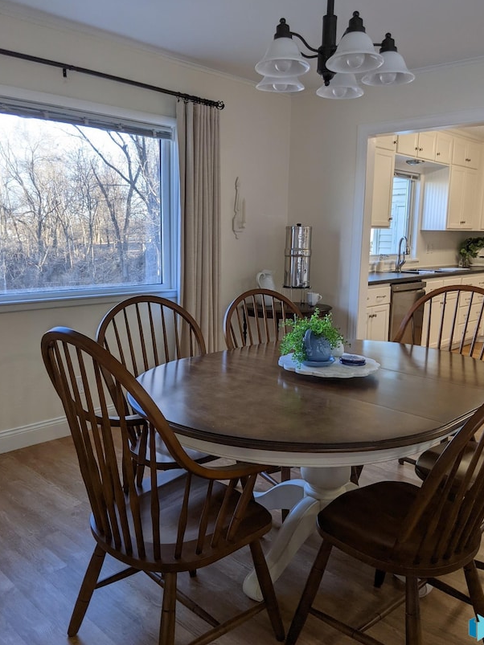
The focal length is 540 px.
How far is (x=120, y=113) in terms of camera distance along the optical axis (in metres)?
3.50

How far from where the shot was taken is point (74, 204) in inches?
135

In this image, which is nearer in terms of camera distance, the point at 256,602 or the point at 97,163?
the point at 256,602

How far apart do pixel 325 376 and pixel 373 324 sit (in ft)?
9.42

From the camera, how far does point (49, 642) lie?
5.70ft

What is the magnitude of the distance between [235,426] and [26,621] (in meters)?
1.05

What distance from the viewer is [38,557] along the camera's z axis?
2.20m

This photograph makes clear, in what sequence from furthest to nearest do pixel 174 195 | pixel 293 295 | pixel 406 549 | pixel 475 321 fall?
1. pixel 475 321
2. pixel 293 295
3. pixel 174 195
4. pixel 406 549

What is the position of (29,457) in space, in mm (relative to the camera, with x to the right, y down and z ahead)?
(-1238, 786, 3150)

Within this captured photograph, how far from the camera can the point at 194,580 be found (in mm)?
2064

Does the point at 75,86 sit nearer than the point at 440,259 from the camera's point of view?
Yes

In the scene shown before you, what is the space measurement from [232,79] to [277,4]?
1377 mm

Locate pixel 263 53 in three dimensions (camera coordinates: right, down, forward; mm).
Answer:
(143, -1796, 3585)

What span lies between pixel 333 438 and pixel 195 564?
1.62ft

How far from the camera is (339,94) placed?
2.45m

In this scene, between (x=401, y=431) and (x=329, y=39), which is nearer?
(x=401, y=431)

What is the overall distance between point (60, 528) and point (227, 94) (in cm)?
328

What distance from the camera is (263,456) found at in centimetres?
149

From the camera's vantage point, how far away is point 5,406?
3.21 metres

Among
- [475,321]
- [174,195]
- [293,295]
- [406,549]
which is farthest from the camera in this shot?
[475,321]

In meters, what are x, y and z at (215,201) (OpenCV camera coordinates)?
(-0.20, -0.91, 4.04)

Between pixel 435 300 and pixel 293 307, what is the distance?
3.27 meters

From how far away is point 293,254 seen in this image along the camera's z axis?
445 centimetres
